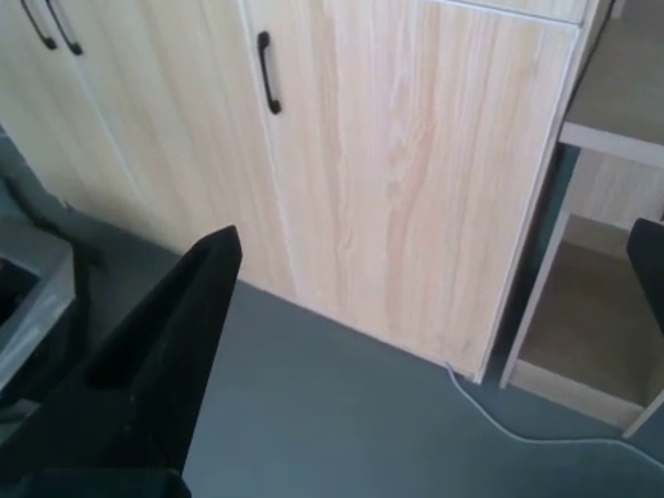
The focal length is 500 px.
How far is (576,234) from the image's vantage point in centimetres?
113.5

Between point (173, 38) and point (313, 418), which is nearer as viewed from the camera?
point (173, 38)

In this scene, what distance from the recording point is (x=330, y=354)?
1.156 metres

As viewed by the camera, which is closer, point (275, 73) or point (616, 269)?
point (275, 73)

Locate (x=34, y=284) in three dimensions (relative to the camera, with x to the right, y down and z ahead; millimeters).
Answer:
(-618, 77, 1108)

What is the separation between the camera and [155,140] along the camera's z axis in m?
1.004

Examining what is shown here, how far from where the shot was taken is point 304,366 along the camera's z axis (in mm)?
1142

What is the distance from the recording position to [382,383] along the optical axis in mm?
1100

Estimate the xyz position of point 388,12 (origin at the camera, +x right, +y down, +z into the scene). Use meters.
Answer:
(0.068, -0.282, 0.600)

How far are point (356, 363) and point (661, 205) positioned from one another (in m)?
0.729

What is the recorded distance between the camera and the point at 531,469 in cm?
95.7

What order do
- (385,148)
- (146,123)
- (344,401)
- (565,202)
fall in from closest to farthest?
(565,202), (385,148), (146,123), (344,401)

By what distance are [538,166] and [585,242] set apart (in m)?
0.618

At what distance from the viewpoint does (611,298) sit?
105.2cm

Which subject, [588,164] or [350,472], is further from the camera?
[350,472]

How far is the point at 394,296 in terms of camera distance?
96.3 centimetres

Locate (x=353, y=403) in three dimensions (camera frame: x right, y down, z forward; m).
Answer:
(0.048, 0.340, 1.078)

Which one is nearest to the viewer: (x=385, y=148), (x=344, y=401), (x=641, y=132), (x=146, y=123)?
(x=641, y=132)

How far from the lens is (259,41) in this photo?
70.4cm

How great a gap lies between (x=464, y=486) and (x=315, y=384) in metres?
0.377

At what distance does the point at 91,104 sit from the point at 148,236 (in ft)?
1.210

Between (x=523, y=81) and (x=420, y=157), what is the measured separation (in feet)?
0.610

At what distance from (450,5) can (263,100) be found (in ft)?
1.102
